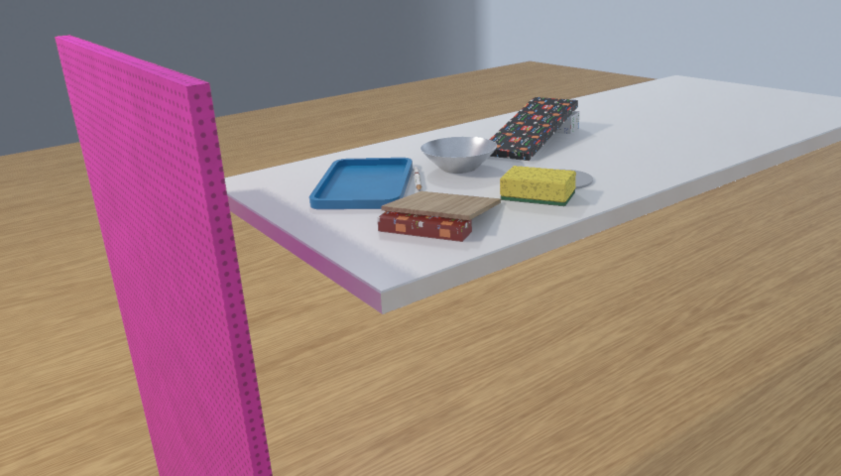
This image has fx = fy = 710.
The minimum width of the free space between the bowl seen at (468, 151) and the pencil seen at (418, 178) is 2 cm.
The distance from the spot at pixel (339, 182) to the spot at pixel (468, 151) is 24 cm.
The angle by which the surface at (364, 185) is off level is 0°.
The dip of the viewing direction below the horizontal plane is 23°.
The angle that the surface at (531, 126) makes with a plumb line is 80°.
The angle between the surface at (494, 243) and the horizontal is 0°.
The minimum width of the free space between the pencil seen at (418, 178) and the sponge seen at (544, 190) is 13 cm.
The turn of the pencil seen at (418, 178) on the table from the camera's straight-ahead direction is 2°.
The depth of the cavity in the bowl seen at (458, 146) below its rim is 4 cm.
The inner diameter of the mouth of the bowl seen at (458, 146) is 13 cm.
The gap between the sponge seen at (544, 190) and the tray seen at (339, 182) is 15 cm.
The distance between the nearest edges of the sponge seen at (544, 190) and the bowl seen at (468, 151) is 7 cm.
